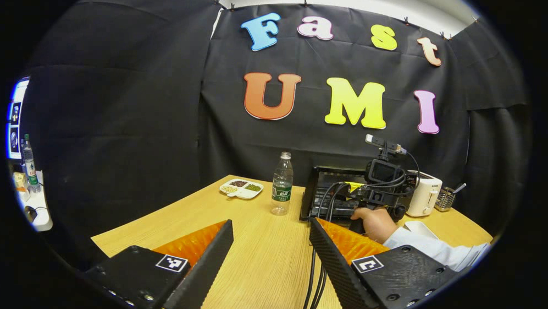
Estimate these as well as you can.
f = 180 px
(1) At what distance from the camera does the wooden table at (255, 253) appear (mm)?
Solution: Roughly 328 mm from the viewpoint.
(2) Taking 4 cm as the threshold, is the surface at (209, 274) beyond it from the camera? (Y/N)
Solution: Y
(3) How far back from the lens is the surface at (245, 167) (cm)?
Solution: Its depth is about 95.7 cm.
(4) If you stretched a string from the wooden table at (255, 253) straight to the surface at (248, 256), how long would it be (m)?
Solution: approx 0.020 m
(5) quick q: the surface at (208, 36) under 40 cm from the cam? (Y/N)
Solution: N
